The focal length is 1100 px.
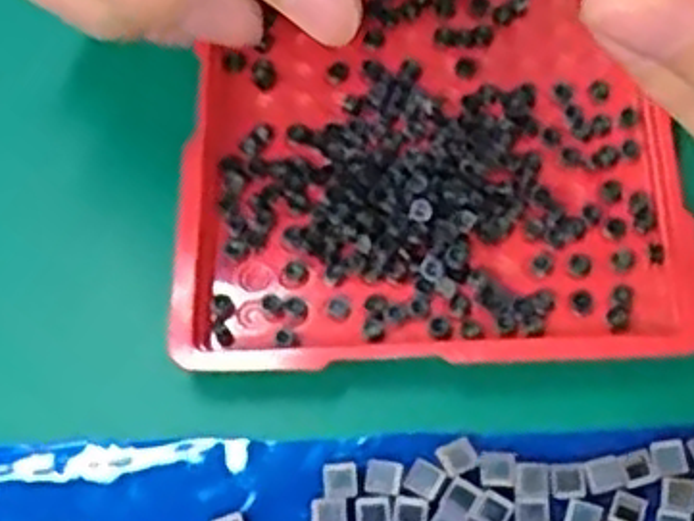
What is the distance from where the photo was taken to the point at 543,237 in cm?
21.9

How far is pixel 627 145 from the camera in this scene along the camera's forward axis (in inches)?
8.89

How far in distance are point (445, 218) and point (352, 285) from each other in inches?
0.89

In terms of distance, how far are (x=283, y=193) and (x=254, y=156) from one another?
0.44 inches

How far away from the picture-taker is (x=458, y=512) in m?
0.193

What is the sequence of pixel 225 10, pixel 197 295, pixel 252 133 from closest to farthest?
pixel 225 10, pixel 197 295, pixel 252 133

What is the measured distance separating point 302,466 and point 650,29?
0.098 meters

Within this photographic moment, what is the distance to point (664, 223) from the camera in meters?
0.214

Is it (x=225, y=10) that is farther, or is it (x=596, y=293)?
(x=596, y=293)

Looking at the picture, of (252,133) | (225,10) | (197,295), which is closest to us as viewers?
(225,10)

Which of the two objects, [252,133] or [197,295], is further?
[252,133]

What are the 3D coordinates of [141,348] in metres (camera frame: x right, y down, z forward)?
(-0.040, 0.017, 0.215)

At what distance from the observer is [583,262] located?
0.709 feet

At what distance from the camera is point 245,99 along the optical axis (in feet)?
0.783

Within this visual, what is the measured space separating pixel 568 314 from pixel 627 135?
42 mm

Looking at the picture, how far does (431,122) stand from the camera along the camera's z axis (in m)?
0.231

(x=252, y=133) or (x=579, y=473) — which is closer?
(x=579, y=473)

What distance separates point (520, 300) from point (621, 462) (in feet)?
0.121

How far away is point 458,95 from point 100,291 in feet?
0.276

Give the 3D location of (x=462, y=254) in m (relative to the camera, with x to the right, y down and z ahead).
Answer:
(0.023, -0.001, 0.216)

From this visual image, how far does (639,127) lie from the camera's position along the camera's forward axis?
0.226 meters

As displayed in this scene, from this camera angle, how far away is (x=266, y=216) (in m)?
0.224

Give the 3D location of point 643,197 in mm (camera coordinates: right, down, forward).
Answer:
(60, -13, 219)
